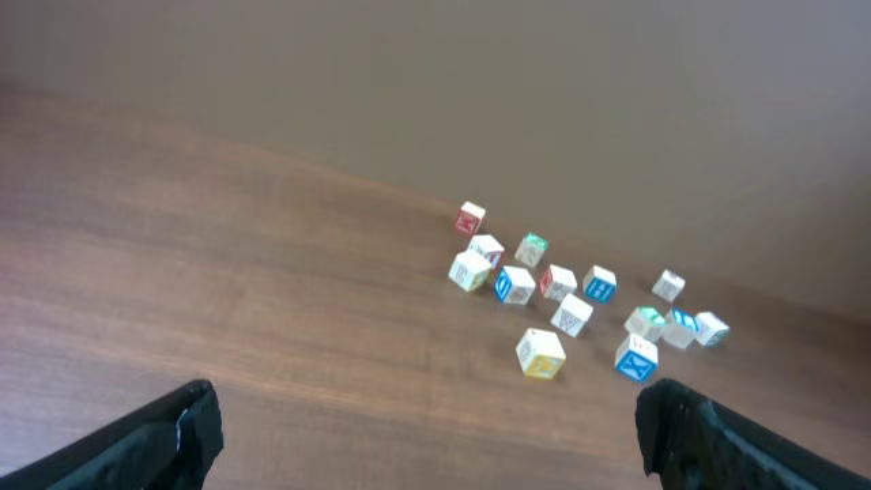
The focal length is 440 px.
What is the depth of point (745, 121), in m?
0.607
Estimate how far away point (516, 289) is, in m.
0.469
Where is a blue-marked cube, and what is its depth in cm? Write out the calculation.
Position in the image: (636, 360)
Opposite edges: (626, 376), (647, 341)
Span in the image = sqrt((647 - 626)^2 + (376 - 341)^2) = 41 px
Actual span ≈ 4.1 cm
Distance = focal length * actual span / span in the image = 440 * 4.1 / 41 = 44.0 cm
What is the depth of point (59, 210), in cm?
37.7
